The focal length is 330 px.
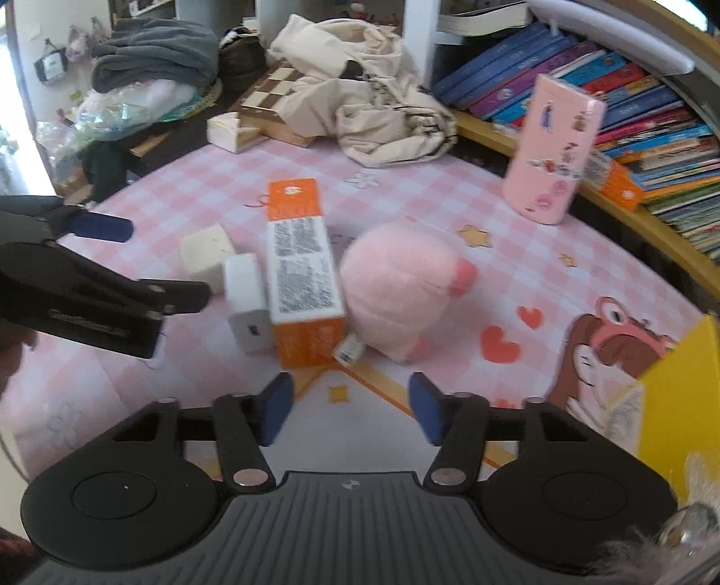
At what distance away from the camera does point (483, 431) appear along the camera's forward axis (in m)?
0.074

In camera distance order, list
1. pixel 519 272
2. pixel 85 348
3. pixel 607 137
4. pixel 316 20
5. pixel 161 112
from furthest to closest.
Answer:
1. pixel 316 20
2. pixel 161 112
3. pixel 607 137
4. pixel 519 272
5. pixel 85 348

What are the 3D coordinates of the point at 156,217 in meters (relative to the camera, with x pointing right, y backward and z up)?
(-0.211, -0.321, 0.091)

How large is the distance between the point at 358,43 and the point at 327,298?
40.2cm

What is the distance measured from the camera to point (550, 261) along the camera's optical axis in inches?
11.81

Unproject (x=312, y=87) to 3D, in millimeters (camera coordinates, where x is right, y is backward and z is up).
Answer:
(-43, -347, 255)

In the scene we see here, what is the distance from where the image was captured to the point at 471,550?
0.117 feet

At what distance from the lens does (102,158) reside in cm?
39.7

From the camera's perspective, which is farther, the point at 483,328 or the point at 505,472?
the point at 483,328

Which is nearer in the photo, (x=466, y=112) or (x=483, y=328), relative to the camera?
(x=483, y=328)

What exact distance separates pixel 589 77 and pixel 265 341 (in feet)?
1.691

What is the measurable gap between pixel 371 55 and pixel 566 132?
10.20 inches

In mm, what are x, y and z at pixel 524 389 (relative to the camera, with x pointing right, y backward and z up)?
(127, -211, -64)

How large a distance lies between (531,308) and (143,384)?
1.027 ft

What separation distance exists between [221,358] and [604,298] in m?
0.357

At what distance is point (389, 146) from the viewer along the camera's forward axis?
1.285 feet

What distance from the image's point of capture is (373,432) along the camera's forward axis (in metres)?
0.192

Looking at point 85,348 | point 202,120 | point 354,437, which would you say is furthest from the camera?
point 202,120

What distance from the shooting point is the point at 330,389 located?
0.209 meters

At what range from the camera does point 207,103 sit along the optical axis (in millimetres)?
452

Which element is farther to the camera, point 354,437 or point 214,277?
point 214,277

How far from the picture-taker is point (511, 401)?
20.5 cm

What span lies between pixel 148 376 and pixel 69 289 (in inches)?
4.95
